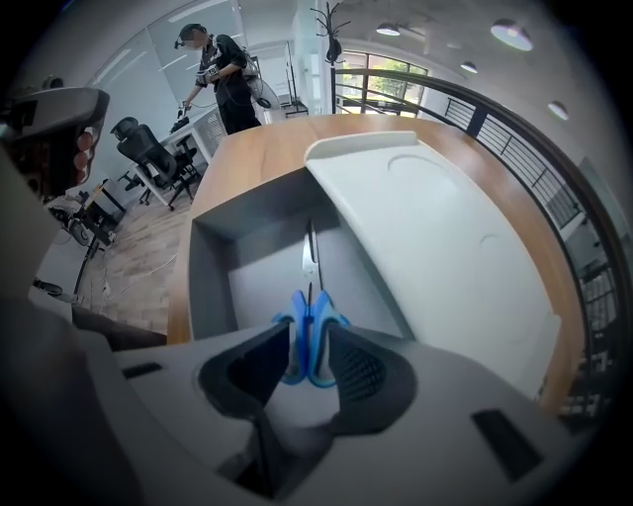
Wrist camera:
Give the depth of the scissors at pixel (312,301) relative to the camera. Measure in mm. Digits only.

136

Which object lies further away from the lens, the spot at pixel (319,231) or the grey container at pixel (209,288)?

spot at pixel (319,231)

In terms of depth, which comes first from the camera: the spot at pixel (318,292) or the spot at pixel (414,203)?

spot at pixel (414,203)

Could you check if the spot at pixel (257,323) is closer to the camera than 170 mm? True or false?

true

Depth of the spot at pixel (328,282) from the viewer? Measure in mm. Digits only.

145

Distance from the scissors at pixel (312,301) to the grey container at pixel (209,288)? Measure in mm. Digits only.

97

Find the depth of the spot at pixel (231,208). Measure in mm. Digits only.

136

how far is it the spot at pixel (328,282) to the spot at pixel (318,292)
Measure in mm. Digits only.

14

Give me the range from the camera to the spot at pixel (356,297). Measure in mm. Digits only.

135

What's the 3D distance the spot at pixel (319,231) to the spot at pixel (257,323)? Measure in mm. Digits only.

118

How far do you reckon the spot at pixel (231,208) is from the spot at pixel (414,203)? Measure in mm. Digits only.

159

